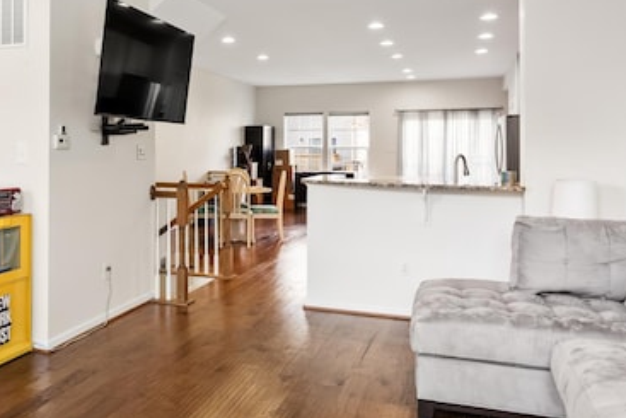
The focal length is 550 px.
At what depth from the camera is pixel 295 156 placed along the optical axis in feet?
36.4

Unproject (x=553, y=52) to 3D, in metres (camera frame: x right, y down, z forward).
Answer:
(1.51, -1.01, 3.64)

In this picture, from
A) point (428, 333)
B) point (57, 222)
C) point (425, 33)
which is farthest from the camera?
point (425, 33)

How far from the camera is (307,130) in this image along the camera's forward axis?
11.0 m

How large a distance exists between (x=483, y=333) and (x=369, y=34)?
430cm

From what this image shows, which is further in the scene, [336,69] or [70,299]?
[336,69]

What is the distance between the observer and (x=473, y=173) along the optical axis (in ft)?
33.9

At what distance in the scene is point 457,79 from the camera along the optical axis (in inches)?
399

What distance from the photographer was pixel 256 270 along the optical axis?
5749mm

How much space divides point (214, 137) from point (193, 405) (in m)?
6.84

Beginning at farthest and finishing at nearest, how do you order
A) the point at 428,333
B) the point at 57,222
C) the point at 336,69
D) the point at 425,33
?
1. the point at 336,69
2. the point at 425,33
3. the point at 57,222
4. the point at 428,333

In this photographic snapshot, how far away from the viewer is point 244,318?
4.18m

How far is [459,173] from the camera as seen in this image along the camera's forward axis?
33.5 feet

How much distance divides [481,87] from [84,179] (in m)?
8.17

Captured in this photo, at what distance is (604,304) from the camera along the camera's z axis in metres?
2.97

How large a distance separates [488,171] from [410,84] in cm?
207

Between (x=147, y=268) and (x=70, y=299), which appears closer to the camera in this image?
(x=70, y=299)

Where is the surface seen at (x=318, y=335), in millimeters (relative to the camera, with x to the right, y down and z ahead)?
(16, 835, 3869)

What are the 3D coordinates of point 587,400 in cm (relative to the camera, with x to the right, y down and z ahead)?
(88, 61, 201)

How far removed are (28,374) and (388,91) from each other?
337 inches

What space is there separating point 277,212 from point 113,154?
3760 millimetres

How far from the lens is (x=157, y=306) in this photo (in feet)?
14.4

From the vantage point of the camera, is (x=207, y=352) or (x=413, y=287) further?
(x=413, y=287)
